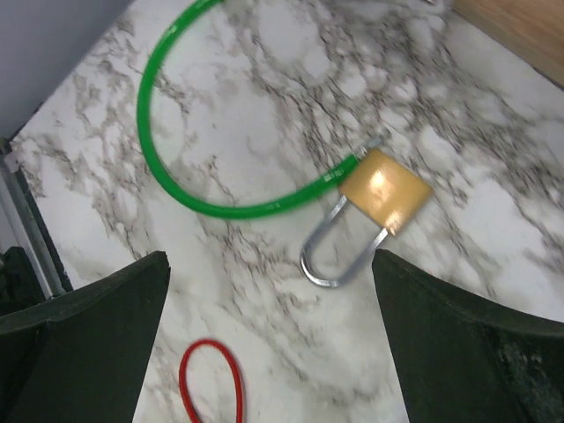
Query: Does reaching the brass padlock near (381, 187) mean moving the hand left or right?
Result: right
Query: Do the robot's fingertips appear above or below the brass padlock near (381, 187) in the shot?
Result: below
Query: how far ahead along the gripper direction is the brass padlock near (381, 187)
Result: 10.2cm
